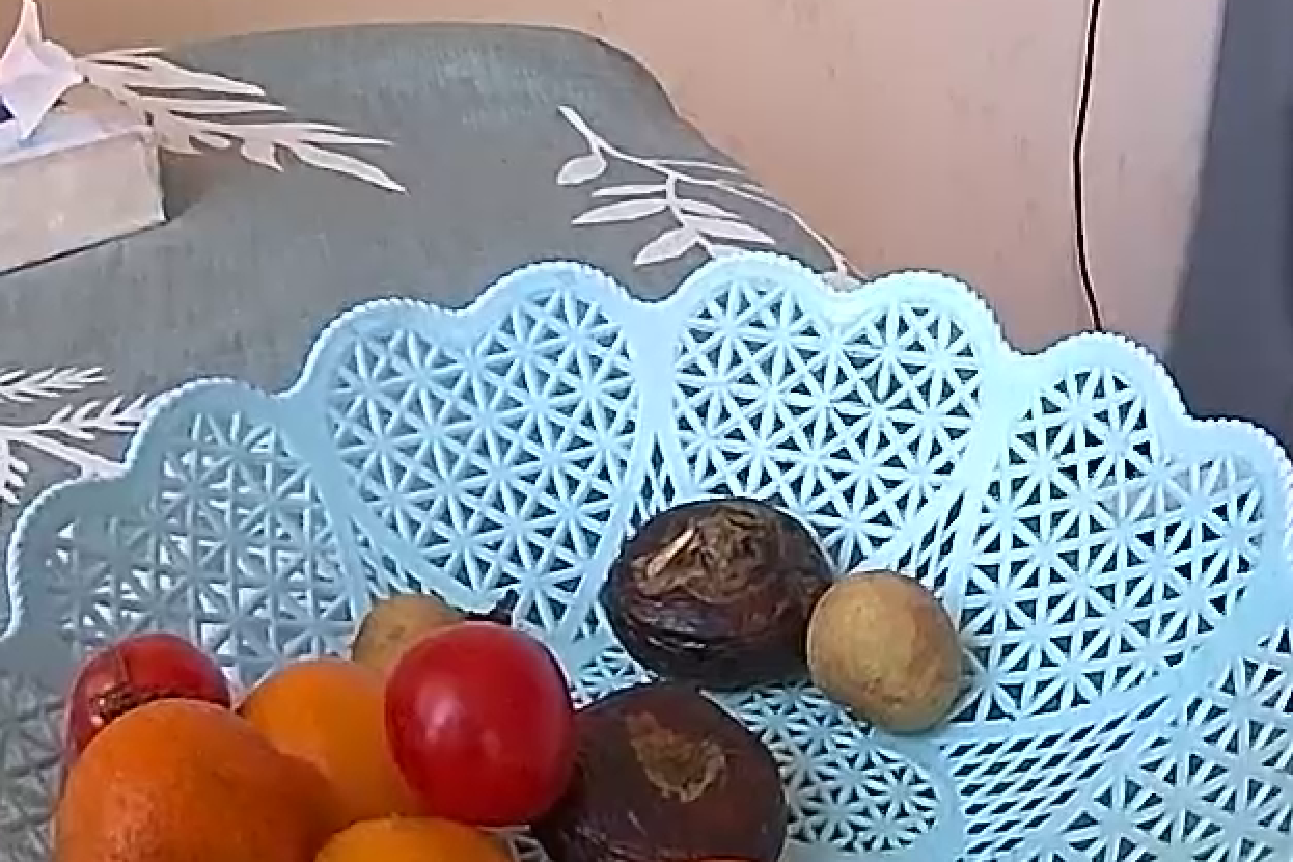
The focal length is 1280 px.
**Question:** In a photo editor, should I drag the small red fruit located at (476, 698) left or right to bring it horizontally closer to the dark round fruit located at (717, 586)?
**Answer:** right

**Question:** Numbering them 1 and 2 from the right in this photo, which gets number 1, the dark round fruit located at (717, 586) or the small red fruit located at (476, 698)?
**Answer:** the dark round fruit

